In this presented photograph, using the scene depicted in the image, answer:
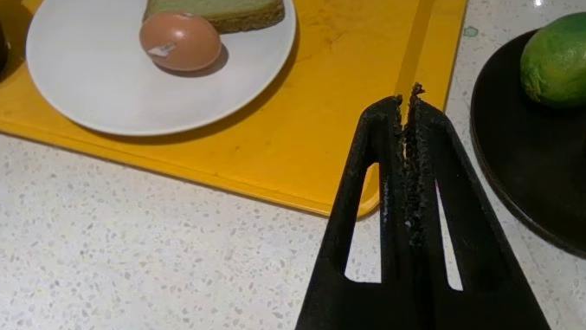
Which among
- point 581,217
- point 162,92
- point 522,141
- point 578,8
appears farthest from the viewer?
point 578,8

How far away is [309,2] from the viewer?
473 mm

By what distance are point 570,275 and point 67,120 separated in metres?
0.365

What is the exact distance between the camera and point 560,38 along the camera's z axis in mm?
363

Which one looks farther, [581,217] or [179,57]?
[179,57]

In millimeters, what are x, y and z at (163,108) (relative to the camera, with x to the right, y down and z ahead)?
(-92, -41, 412)

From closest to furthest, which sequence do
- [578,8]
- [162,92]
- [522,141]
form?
[522,141] < [162,92] < [578,8]

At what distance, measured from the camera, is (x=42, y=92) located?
41.3 centimetres

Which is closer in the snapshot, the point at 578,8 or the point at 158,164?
the point at 158,164

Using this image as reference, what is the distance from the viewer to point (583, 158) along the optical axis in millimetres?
384

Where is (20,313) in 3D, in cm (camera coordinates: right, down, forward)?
(-16.4, 9.0, 35.9)

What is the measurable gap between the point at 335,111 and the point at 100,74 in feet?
0.579

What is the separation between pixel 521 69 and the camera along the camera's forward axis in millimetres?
388

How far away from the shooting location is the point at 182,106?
413 millimetres

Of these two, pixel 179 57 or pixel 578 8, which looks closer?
pixel 179 57

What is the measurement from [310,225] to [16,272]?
18.7cm

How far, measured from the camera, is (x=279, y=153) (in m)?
0.402

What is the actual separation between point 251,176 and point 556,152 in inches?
8.65

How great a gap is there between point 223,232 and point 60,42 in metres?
0.201

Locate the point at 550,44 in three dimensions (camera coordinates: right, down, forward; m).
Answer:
(0.178, -0.083, 0.366)

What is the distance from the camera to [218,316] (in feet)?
1.153

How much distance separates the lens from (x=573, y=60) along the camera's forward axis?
1.173 feet

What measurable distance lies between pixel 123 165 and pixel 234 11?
0.142 meters
